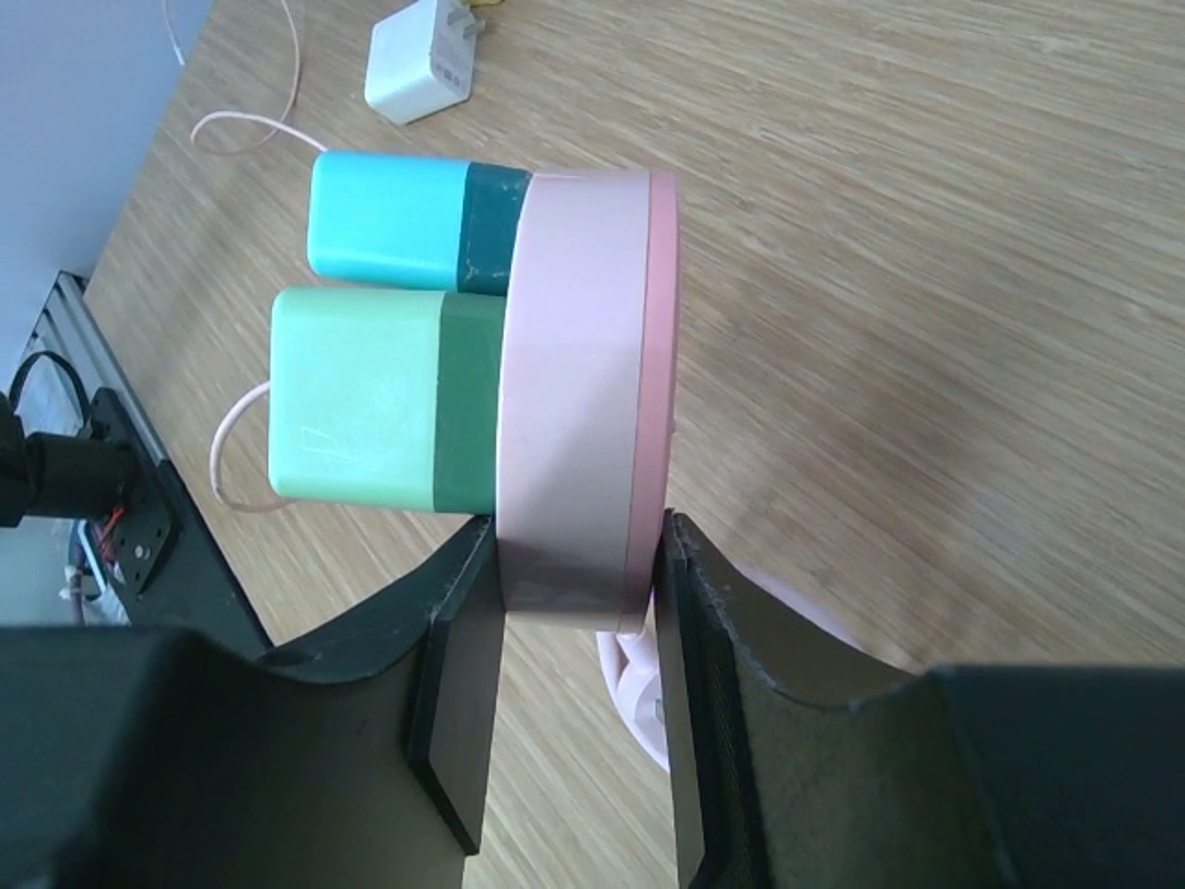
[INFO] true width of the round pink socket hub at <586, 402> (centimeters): 3.0
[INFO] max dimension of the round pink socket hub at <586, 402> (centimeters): 8.6
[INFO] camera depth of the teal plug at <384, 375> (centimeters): 13.9
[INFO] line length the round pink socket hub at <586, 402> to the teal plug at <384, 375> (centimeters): 4.2
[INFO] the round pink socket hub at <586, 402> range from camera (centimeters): 12.4
